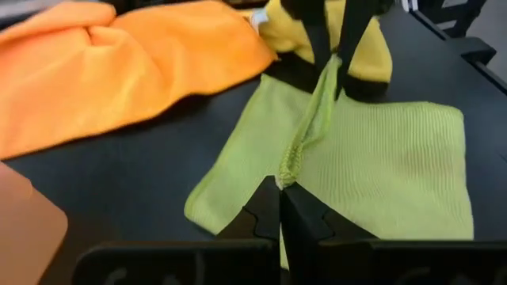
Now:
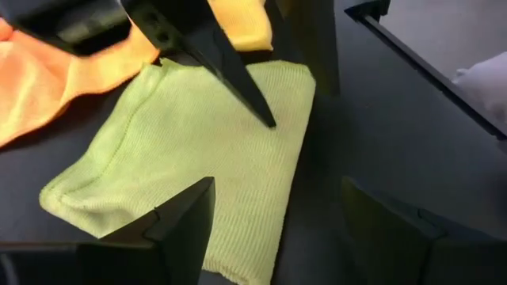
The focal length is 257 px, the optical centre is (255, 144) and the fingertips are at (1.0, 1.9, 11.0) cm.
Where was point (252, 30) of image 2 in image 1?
[379, 62]
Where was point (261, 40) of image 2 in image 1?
[386, 73]
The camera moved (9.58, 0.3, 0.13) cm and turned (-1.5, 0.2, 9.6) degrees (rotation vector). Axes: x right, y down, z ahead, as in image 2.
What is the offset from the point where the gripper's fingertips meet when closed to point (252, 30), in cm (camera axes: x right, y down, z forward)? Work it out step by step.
In image 1: (379, 62)
Lens distortion: small
Corrected for the turn = (379, 62) rotated by (1.5, -0.2, -9.6) degrees = (363, 35)
Disparity in x = 363 − 252 = 111 px
Pixels from centre = 363 − 255 = 108 px
Depth = (focal length × move right − pixels from centre × move ahead) ÷ disparity = (257 × 9.58 − 108 × 0.13) ÷ 111 = (2462.06 − 14.04) ÷ 111 = 2448.02 ÷ 111 = 22.1 cm
Right of the camera = (x − centre x) × depth ÷ focal length = (252 − 255) × 22.1 ÷ 257 = -0.3 cm
Down from the camera = (y − centre y) × depth ÷ focal length = (30 − 144) × 22.1 ÷ 257 = -9.8 cm
Offset = (right, down, depth) − fingertips = (-0.3, -9.8, 22.1) − (1.0, 1.9, 11.0) = (-1.3, -11.7, 11.1) cm
Would the fingertips close on that exact spot? no
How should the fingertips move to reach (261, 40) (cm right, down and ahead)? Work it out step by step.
In image 1: (386, 73)
Lens distortion: small
Corrected for the turn = (386, 73) rotated by (1.5, -0.2, -9.6) degrees = (372, 45)
Disparity in x = 372 − 261 = 111 px
Pixels from centre = 372 − 255 = 117 px
Depth = (focal length × move right − pixels from centre × move ahead) ÷ disparity = (257 × 9.58 − 117 × 0.13) ÷ 111 = (2462.06 − 15.21) ÷ 111 = 2446.85 ÷ 111 = 22.0 cm
Right of the camera = (x − centre x) × depth ÷ focal length = (261 − 255) × 22.0 ÷ 257 = 0.5 cm
Down from the camera = (y − centre y) × depth ÷ focal length = (40 − 144) × 22.0 ÷ 257 = -8.9 cm
Offset = (right, down, depth) − fingertips = (0.5, -8.9, 22.0) − (1.0, 1.9, 11.0) = (-0.5, -10.8, 11.0) cm
Would the fingertips close on that exact spot? no
